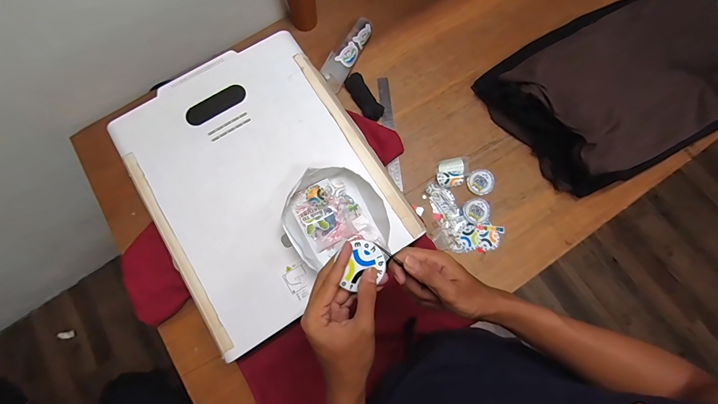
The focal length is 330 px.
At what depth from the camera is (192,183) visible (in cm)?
60.0

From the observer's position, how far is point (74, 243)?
1566 millimetres

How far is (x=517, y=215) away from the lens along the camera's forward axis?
2.449 feet

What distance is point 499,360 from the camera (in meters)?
0.431

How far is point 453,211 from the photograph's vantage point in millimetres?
748

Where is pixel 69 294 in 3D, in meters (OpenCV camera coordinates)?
(-1.333, 0.427, 1.510)

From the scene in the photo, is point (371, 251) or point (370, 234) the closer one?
point (371, 251)

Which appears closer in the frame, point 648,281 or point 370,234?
point 370,234

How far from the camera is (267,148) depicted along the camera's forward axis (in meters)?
0.616

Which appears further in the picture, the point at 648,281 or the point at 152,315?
the point at 648,281

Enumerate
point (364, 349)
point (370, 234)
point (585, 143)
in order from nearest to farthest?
point (364, 349) < point (370, 234) < point (585, 143)

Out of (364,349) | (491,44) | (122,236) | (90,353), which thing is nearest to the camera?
(364,349)

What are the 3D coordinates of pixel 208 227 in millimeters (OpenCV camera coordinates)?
(-267, 46, 583)

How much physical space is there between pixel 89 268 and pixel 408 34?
70.20 inches

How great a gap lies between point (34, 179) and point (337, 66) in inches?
61.17

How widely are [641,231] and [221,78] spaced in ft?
6.149

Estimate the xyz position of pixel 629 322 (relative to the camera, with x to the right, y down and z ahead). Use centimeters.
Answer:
(116.9, 52.4, 141.7)

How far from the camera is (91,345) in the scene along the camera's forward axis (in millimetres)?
1490

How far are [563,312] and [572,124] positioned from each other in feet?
3.702

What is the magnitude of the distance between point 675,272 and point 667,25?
1277 mm

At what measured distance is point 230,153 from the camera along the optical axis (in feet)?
2.020

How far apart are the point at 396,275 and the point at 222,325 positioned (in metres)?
0.335

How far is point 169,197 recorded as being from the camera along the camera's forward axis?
593 millimetres
